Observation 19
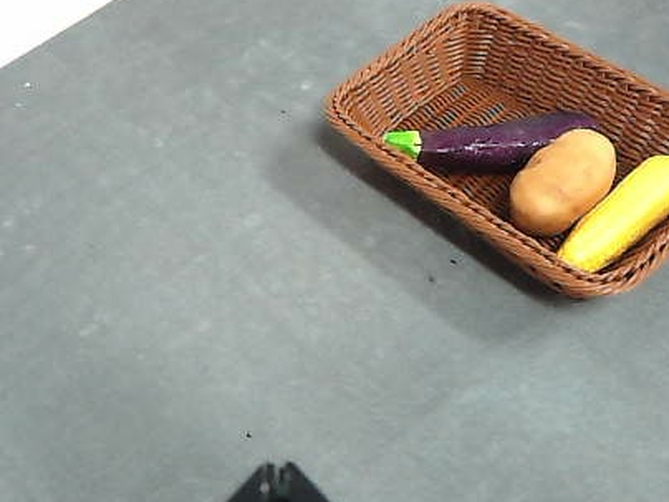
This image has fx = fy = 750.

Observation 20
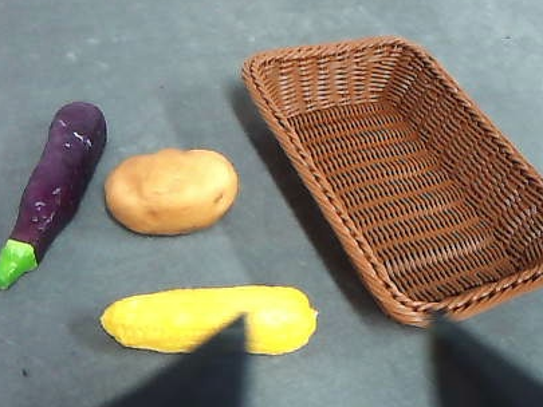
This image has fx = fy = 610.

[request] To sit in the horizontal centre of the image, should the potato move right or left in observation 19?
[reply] Left.
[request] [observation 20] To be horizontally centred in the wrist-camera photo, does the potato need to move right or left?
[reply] Right.
